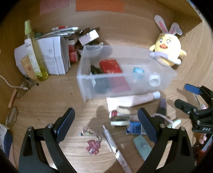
(1) Give the 3D distance separating the pink charm at column 93, row 146 and the red box at column 111, row 66. In inches, please. A rough figure will do. Number only.
Solution: 9
(2) How far does the camera sit from the red box at column 111, row 66 (inches)? A rough figure will do. Number only.
Solution: 10
(3) Distance from camera to the white pen at column 115, row 149: does it exceed 2 inches? Write 1 for yes and 0 for no.
Solution: 1
(4) I need to know if the pink charm at column 93, row 146 is closer than 10 inches to the camera. Write 1 for yes and 0 for no.
Solution: 1
